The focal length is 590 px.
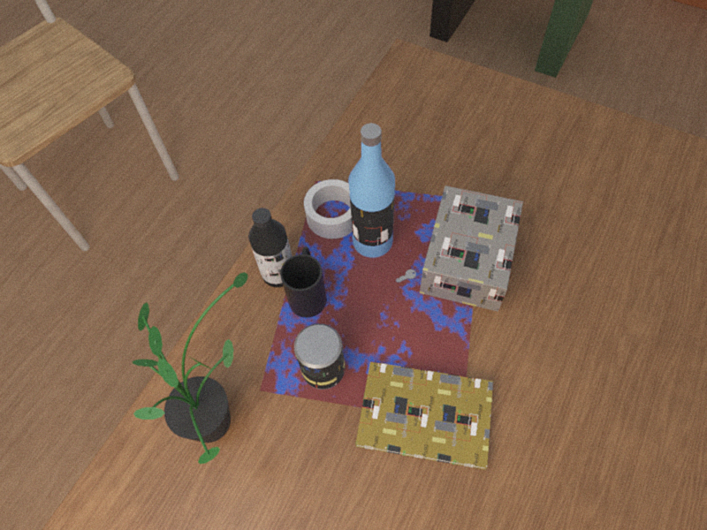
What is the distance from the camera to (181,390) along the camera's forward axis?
0.813 metres

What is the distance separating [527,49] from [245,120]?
44.89 inches

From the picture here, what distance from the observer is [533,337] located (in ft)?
3.335

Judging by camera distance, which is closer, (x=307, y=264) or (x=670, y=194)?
(x=307, y=264)

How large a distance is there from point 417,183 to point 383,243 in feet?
0.615

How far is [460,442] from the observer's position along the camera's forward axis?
0.918 meters

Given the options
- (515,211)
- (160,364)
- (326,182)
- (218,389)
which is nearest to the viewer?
(160,364)

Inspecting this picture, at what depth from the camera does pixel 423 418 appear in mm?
939

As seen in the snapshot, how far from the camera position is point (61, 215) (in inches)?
69.64

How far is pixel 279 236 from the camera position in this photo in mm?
968

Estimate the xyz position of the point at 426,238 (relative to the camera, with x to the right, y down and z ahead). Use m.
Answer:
(0.139, -0.051, 1.123)

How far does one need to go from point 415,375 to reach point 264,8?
205.3 centimetres

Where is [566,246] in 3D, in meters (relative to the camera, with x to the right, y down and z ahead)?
(0.398, -0.036, 1.105)

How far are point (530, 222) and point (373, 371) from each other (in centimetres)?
43.1

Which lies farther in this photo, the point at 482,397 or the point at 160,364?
the point at 482,397

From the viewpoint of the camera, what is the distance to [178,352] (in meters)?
1.028

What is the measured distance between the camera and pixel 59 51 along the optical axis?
173.4cm
